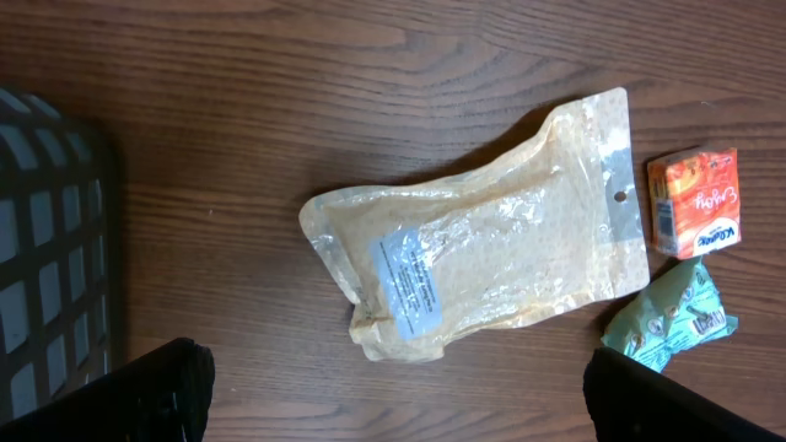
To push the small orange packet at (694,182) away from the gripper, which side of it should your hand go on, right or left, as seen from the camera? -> left
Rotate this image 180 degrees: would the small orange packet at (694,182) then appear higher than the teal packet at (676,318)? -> no
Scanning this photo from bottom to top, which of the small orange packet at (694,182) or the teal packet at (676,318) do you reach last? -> the small orange packet
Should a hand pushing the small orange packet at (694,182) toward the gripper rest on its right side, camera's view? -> yes
